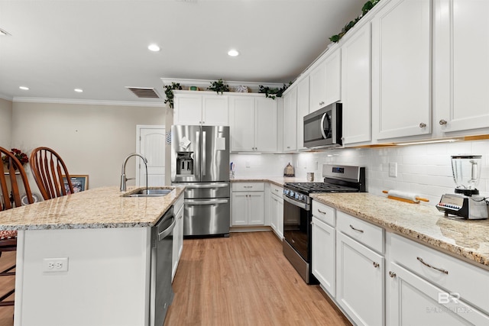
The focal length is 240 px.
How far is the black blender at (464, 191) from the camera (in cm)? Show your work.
Edge pixels: (467, 155), (467, 219)
Real span ≈ 35.1 cm
Span in the image = 219 - 155 = 64 px
Depth = focal length · real span / span in the image = 240 · 35.1 / 64 = 131.6 cm
